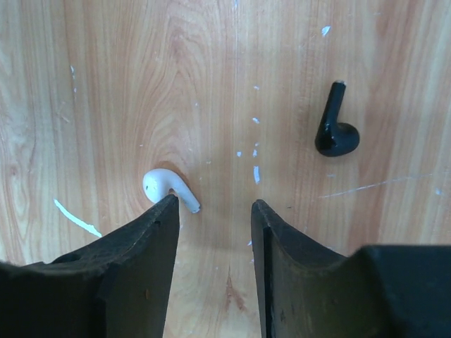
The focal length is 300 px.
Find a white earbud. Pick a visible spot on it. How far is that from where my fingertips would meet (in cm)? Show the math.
Where the fingertips would meet: pixel (213, 204), depth ≈ 14.9 cm
White earbud: pixel (161, 179), depth ≈ 14.6 cm
Ahead = object depth - fingertip depth = 14.6 - 14.9 = -0.3 cm
Right of the fingertips ≈ -2.5 cm
Down from the fingertips ≈ -1.2 cm
Distance = √(ahead² + right² + down²) = √((-0.3)² + (-2.5)² + (-1.2)²) = 2.8 cm
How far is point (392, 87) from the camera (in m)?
0.128
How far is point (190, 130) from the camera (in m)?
0.147
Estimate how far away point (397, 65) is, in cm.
12.5
